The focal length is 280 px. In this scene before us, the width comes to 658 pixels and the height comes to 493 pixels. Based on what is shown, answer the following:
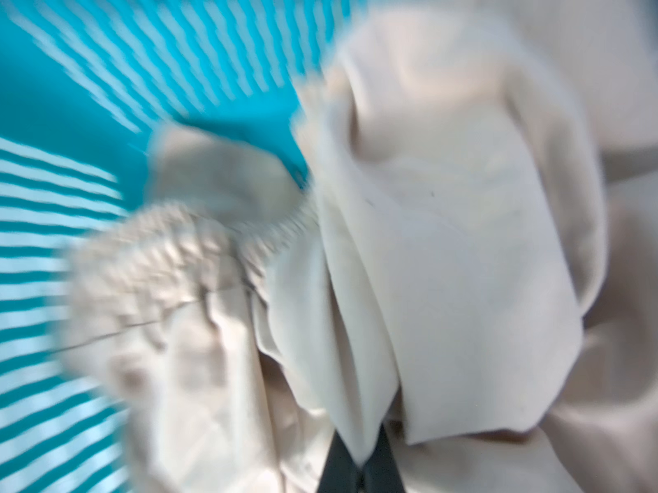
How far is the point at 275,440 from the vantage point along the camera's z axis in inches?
4.12

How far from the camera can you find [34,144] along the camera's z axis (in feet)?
0.446

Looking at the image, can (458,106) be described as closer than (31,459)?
Yes

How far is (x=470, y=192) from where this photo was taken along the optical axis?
87 millimetres

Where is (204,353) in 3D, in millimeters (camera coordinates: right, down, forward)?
(-45, 37, 107)

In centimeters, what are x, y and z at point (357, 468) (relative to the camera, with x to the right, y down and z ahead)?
(0.7, 5.1, 6.6)

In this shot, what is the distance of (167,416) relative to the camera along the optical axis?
4.27 inches

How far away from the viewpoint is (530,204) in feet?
0.269

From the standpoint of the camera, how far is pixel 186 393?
106 millimetres

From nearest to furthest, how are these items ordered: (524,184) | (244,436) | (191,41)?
(524,184)
(244,436)
(191,41)

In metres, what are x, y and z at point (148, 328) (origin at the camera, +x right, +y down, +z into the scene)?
(-0.067, 0.029, 0.111)

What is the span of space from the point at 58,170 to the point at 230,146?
0.257 ft

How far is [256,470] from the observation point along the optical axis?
4.10 inches

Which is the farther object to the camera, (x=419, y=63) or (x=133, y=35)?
(x=133, y=35)

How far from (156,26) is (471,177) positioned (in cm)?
13.2

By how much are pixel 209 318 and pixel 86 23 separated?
114 millimetres

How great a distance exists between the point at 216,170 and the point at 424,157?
126mm

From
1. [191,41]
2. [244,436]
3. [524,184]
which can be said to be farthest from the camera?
[191,41]

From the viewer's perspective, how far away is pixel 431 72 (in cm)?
9.5

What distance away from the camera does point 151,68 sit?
0.450ft

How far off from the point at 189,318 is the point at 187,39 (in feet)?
0.352

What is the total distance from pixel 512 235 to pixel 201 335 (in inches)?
4.43

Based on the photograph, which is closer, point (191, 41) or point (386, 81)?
point (386, 81)
